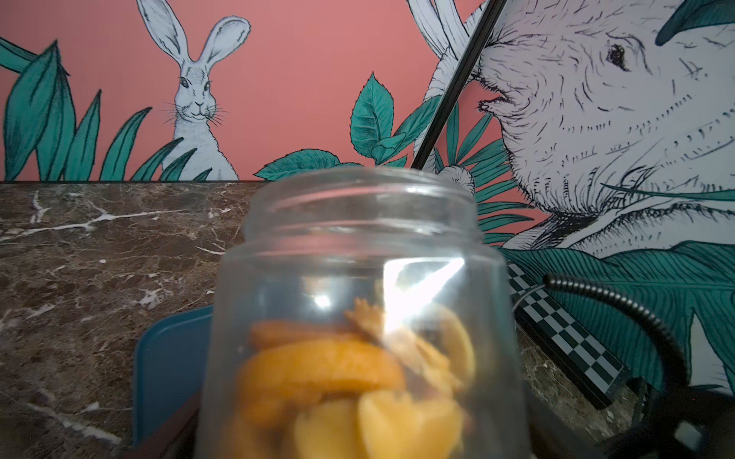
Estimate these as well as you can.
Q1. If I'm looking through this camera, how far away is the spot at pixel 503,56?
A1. Roughly 69.8 cm

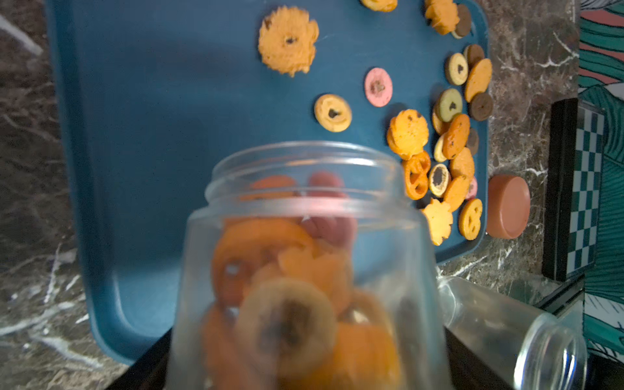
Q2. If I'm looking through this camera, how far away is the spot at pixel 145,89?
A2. Roughly 13.0 cm

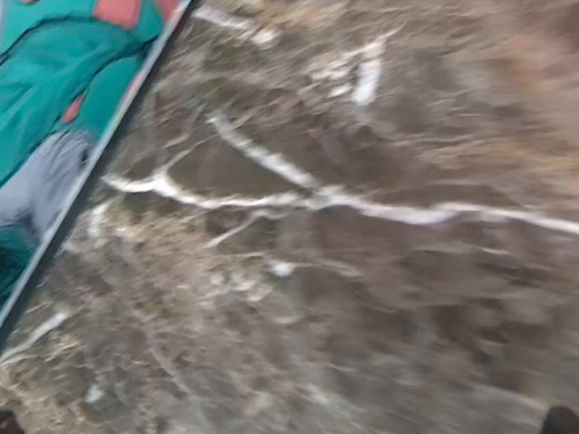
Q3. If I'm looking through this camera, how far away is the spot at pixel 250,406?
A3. Roughly 23.6 cm

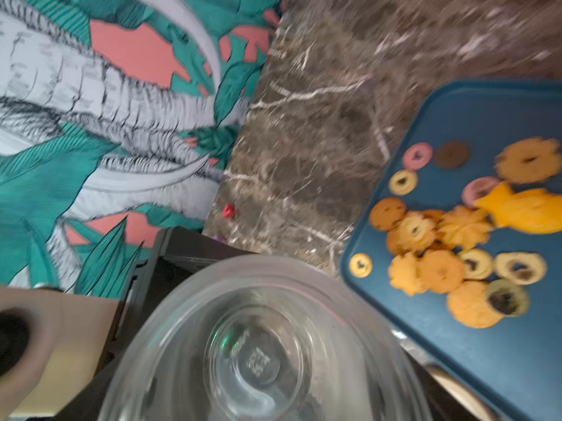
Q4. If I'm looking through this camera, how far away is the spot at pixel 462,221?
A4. Roughly 26.8 cm

